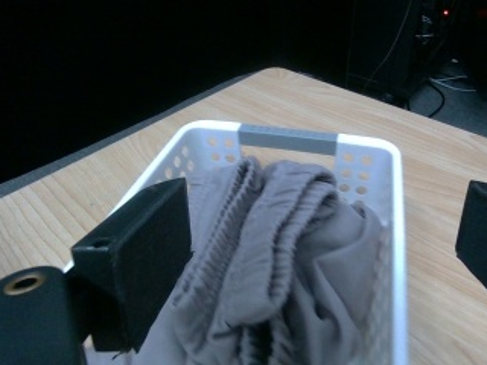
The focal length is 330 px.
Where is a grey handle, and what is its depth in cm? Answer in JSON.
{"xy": [273, 137], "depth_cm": 26.2}
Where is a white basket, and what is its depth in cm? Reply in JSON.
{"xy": [204, 148], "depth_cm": 28.0}
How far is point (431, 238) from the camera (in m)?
0.273
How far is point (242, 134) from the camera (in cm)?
26.7
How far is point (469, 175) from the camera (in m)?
0.328
